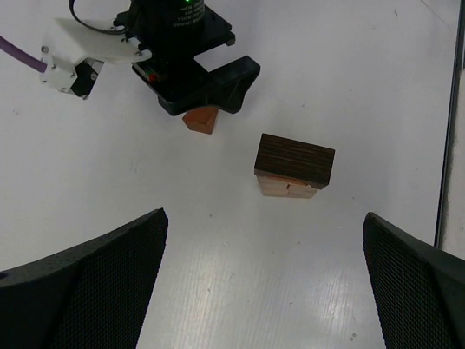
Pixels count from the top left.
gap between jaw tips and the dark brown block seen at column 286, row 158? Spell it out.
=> twelve centimetres
